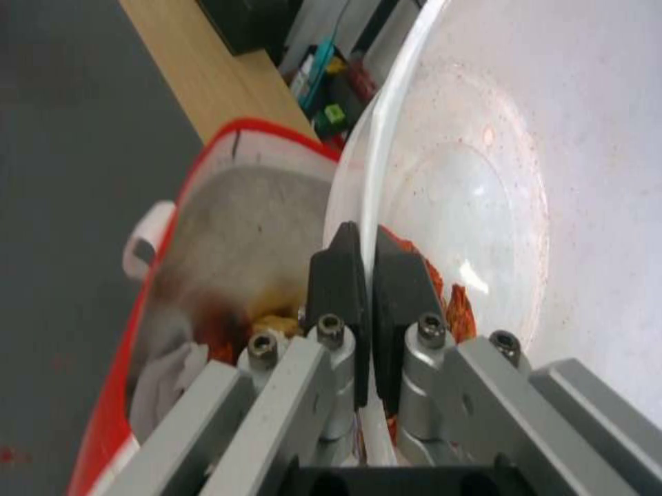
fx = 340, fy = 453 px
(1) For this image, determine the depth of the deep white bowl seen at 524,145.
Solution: 211 millimeters
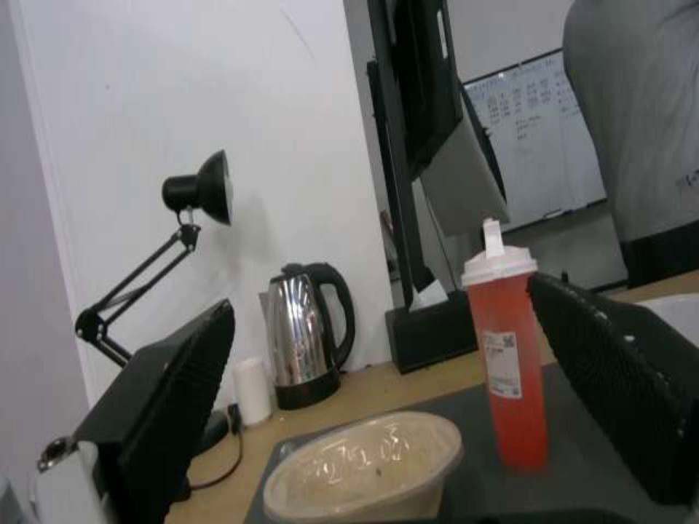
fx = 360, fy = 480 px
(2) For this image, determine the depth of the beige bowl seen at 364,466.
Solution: 435 millimeters
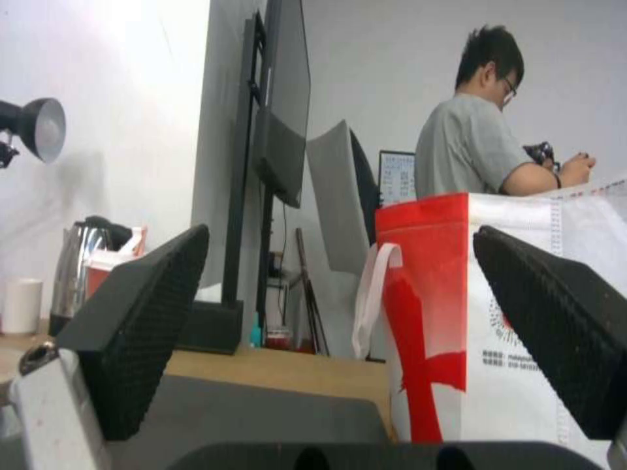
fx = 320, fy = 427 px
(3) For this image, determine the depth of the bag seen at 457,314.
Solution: 335 millimeters
